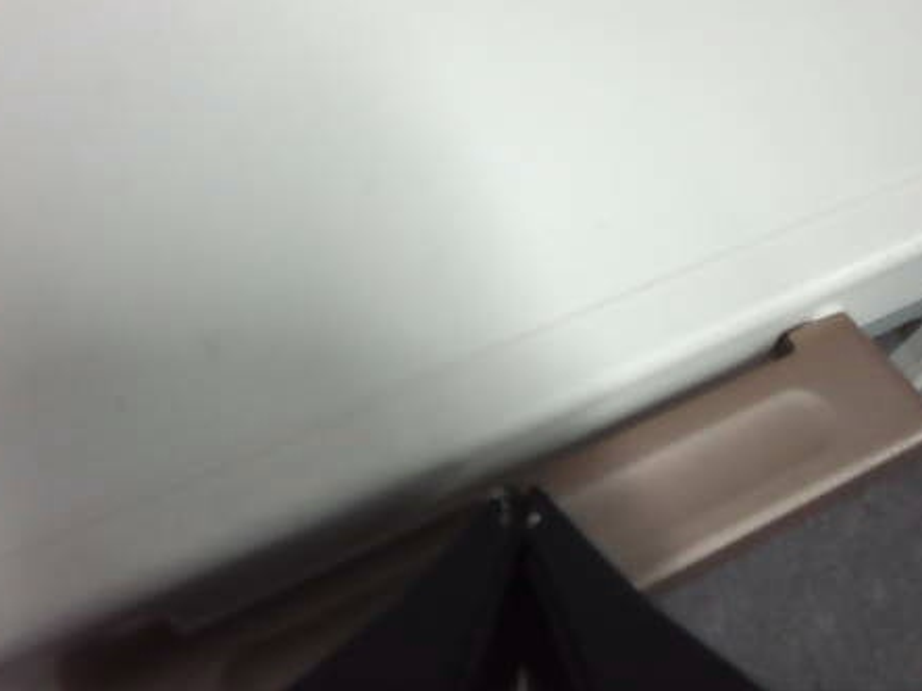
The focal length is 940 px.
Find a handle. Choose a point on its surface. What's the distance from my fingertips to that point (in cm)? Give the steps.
Where the fingertips would meet: pixel (527, 556), depth ≈ 12.3 cm
Handle: pixel (754, 456), depth ≈ 15.2 cm
Forward = object depth - fingertip depth = 15.2 - 12.3 = 2.9 cm
Right of the fingertips ≈ 3.7 cm
Down from the fingertips ≈ -0.9 cm
Straight-line distance = √(forward² + right² + down²) = √(2.9² + 3.7² + (-0.9)²) = 4.8 cm
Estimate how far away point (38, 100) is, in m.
0.160
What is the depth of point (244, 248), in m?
0.149
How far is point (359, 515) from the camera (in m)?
0.135
